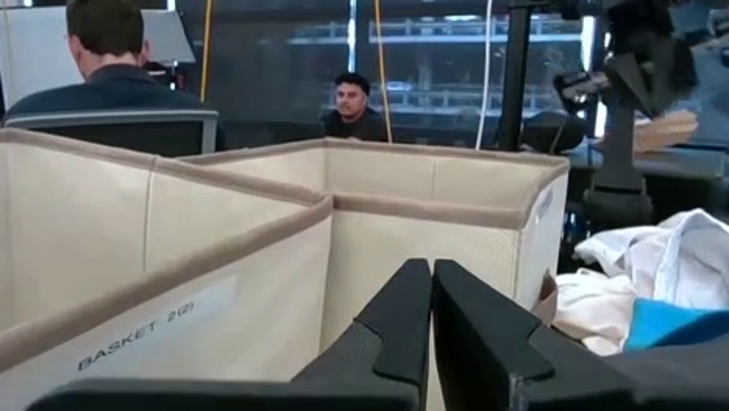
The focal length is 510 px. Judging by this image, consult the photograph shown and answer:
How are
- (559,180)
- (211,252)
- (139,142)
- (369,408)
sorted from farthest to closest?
(139,142) → (559,180) → (211,252) → (369,408)

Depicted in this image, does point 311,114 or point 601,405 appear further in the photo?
point 311,114

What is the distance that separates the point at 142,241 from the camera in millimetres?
341

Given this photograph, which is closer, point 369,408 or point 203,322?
point 369,408

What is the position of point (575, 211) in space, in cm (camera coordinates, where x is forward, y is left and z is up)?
(74.7, -31.3, -0.9)

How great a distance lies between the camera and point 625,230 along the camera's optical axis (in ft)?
2.017

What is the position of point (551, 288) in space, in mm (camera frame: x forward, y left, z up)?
(410, -152, -67)

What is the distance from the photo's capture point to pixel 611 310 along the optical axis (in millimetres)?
535

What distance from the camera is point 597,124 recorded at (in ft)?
3.748

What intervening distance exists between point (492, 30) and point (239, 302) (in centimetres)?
252.7

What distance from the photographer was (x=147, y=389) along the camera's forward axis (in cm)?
3.6

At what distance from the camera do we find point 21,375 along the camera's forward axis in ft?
0.409

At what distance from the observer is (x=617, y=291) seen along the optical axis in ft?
1.787

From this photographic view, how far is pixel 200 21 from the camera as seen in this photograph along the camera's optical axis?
2905 mm

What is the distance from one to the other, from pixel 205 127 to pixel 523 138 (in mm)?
753

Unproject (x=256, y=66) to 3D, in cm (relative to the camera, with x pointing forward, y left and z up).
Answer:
(283.6, 60.7, 78.3)

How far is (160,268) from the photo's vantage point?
0.548 ft

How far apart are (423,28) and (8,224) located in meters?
2.423

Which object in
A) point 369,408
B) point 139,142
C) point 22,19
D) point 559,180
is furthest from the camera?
point 22,19

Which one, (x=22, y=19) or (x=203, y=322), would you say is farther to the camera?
(x=22, y=19)

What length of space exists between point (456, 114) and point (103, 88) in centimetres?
174.5

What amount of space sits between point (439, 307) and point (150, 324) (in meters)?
0.113

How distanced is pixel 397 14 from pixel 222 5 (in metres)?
1.027
